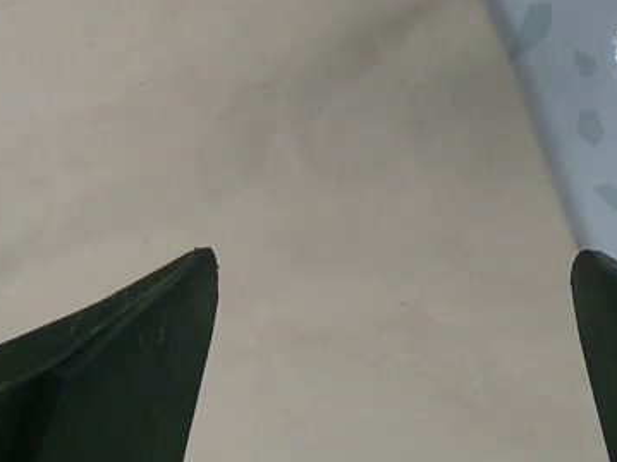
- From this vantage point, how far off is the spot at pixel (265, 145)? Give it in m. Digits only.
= 0.226
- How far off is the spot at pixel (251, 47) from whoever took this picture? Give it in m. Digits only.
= 0.209
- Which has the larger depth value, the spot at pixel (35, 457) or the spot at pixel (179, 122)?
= spot at pixel (179, 122)
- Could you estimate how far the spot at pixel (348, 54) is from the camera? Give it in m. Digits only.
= 0.202
